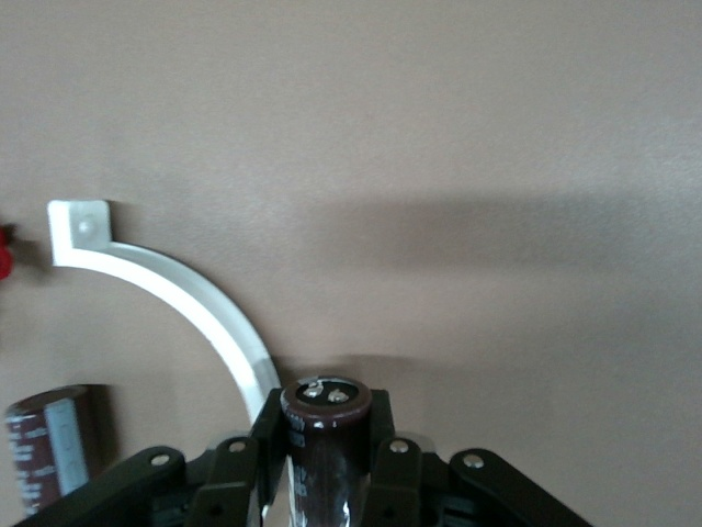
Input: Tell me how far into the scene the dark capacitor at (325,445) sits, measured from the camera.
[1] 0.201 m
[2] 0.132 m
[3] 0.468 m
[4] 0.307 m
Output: [2] 0.132 m
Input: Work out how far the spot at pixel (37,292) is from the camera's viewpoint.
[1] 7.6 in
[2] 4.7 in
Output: [1] 7.6 in
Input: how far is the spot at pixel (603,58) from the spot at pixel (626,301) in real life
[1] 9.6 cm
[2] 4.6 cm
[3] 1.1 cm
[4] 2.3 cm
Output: [1] 9.6 cm
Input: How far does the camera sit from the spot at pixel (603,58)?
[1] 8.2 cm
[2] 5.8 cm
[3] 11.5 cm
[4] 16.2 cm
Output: [4] 16.2 cm
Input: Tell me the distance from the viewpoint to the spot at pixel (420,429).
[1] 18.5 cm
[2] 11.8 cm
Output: [1] 18.5 cm
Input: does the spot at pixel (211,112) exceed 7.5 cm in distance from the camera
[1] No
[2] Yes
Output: [2] Yes
